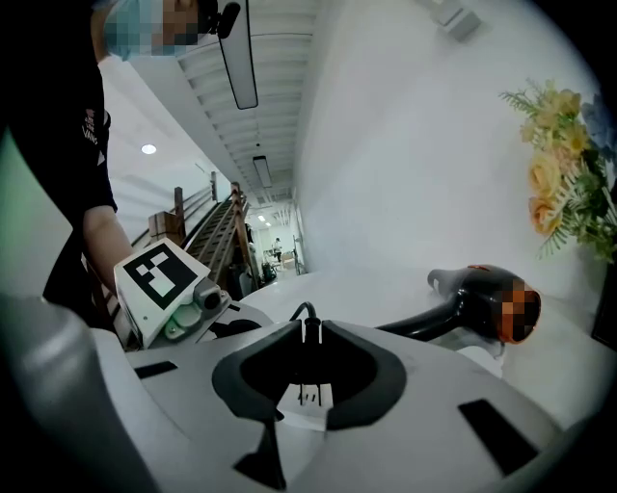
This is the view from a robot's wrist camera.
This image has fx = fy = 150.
Along the optical axis, the point at column 230, row 178 lies beyond the point at column 294, row 127 by seventy-one centimetres.
Along the optical axis, the point at column 247, row 176 lies beyond the point at column 368, row 194 by two hundred forty-two centimetres.
Along the optical axis, the point at column 277, row 218 lies beyond the point at column 336, row 277 by three hundred seventy-three centimetres.
From the lens, the point at column 258, row 181 is about three hundred forty-four centimetres away.
The distance separating the point at column 368, row 194 and the point at column 230, row 178 is roughly two hundred ninety centimetres.
